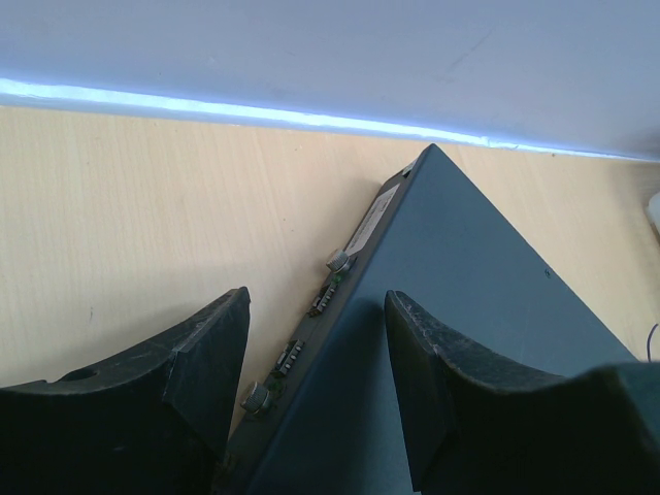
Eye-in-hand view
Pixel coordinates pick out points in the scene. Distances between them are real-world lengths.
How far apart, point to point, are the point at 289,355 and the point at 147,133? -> approximately 110 millimetres
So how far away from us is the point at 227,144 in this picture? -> approximately 189 millimetres
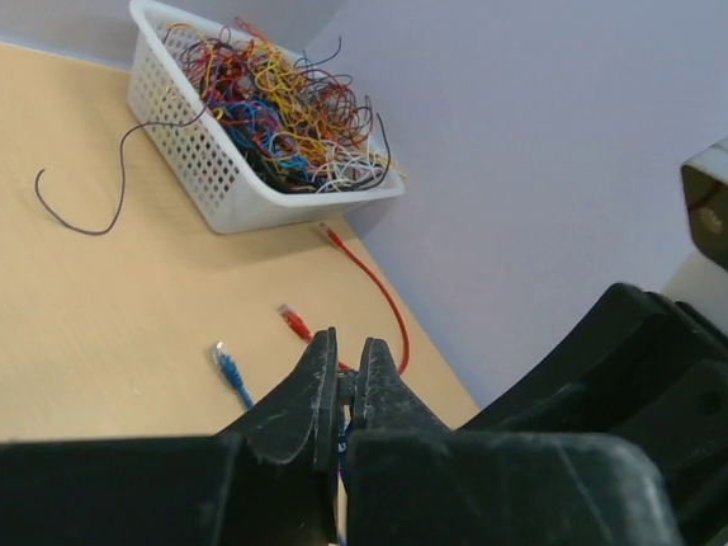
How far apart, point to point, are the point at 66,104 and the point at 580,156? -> approximately 590 millimetres
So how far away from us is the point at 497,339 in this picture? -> approximately 719 millimetres
